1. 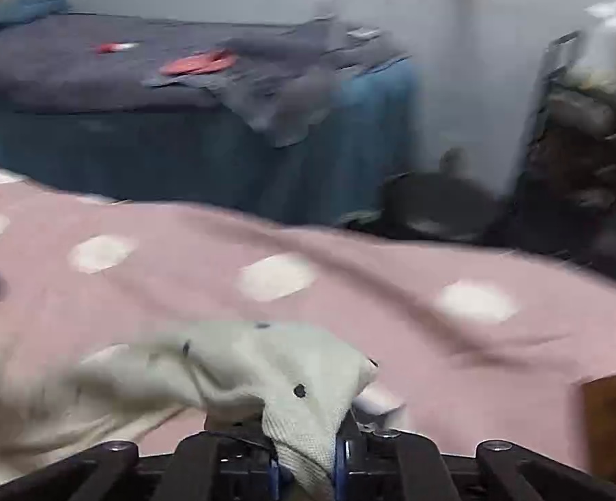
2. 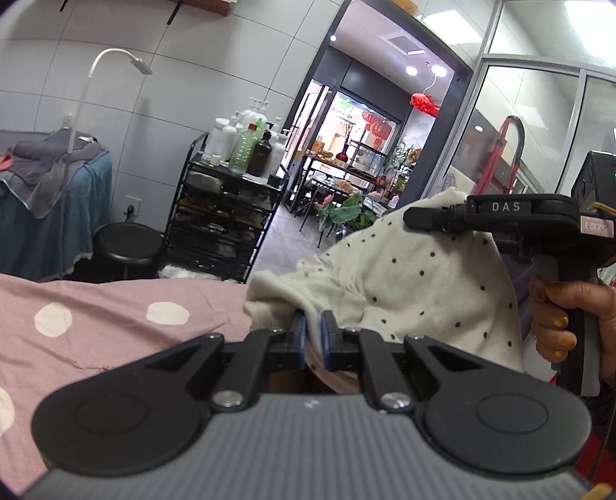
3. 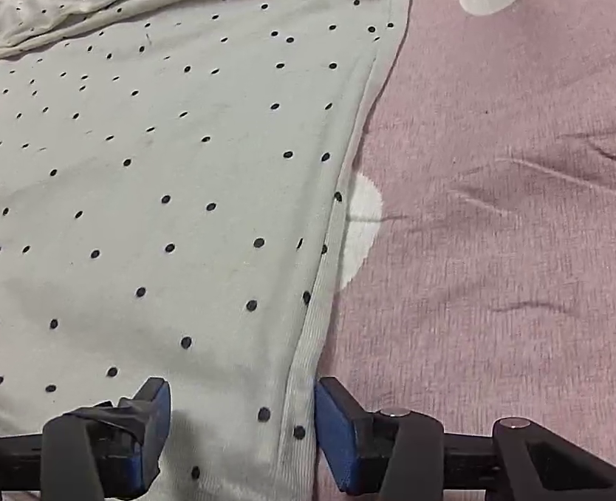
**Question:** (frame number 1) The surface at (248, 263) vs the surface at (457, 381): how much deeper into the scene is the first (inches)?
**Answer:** around 6.2 in

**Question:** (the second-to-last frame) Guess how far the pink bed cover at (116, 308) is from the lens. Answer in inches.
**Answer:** around 13.2 in

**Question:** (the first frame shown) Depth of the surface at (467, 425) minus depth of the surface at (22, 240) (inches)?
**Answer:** around -9.1 in

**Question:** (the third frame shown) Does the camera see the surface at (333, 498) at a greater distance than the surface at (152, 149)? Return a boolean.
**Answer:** false

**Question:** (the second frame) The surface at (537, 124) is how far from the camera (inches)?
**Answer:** around 64.2 in

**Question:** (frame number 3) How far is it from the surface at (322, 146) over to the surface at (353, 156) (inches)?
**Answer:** around 0.6 in

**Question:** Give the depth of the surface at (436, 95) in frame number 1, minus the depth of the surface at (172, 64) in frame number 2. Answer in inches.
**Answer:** 16.9 in

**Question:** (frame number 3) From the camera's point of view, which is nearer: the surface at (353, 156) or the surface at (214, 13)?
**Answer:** the surface at (353, 156)

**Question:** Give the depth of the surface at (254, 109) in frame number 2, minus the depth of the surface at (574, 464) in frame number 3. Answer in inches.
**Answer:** 40.0 in

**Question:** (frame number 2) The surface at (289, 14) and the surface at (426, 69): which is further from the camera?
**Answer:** the surface at (426, 69)

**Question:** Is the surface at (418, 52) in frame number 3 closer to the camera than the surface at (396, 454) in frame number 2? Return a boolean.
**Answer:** false

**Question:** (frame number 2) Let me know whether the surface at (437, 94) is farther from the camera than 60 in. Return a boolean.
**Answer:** true

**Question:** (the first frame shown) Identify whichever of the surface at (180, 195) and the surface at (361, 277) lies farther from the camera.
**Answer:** the surface at (180, 195)

